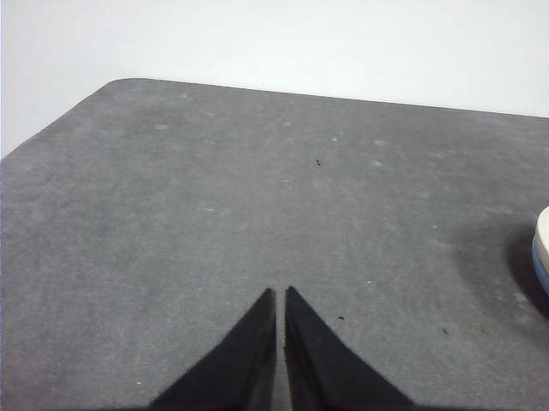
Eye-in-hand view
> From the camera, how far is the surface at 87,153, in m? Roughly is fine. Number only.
0.44
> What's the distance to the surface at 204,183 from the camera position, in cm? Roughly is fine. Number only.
41
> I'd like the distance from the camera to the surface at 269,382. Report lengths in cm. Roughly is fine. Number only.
11
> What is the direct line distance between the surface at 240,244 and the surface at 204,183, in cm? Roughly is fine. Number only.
11
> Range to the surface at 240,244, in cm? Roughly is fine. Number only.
33
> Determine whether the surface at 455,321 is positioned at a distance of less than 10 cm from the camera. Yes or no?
No
